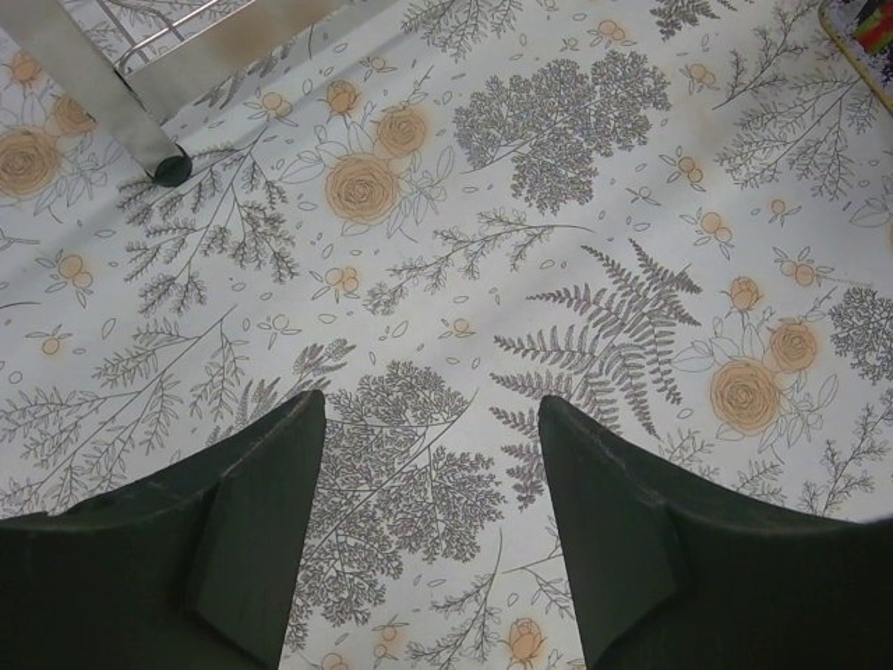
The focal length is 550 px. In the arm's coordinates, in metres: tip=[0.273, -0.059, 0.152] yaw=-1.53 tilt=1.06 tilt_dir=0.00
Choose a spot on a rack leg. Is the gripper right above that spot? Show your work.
Rack leg: at (42, 27)
Spot straight below the gripper: (415, 422)
Gap right in the image ≈ -0.135 m
Gap up in the image ≈ 0.131 m
Image right, in the arm's axes = (cos(yaw), sin(yaw)) = (cos(-1.53), sin(-1.53)) = (0.041, -0.999)
Image up, in the arm's axes = (-sin(yaw), cos(yaw)) = (0.999, 0.041)
Move = gap right × image right + gap up × image up = -0.135 × (0.041, -0.999) + 0.131 × (0.999, 0.041) = (0.125, 0.140) m
New position = tip + move = (0.273, -0.059) + (0.125, 0.140) = (0.398, 0.081) m
Length of the move = √(0.125² + 0.140²) = 0.188 m
Lined up (within 0.02 m)? 0.188 ≥ 0.02, so no
